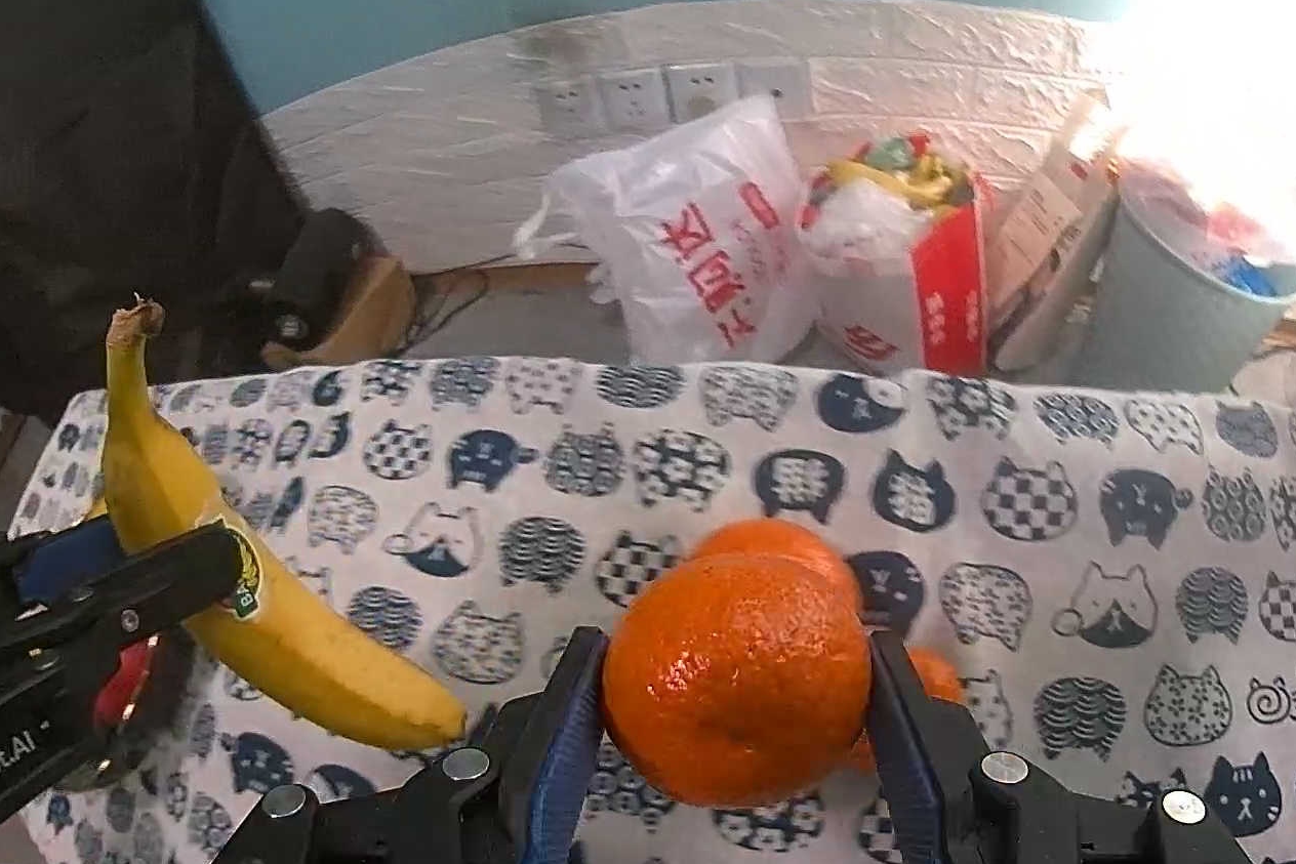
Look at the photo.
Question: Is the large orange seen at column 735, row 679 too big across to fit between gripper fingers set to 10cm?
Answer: no

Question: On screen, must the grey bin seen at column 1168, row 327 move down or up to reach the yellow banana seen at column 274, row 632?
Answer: down

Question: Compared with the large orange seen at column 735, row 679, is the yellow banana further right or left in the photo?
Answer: left

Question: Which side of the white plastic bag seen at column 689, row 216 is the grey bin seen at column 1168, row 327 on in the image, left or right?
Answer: right

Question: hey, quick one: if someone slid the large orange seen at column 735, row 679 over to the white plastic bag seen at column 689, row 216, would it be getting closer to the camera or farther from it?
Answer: farther

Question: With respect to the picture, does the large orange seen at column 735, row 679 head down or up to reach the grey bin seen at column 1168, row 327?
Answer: up

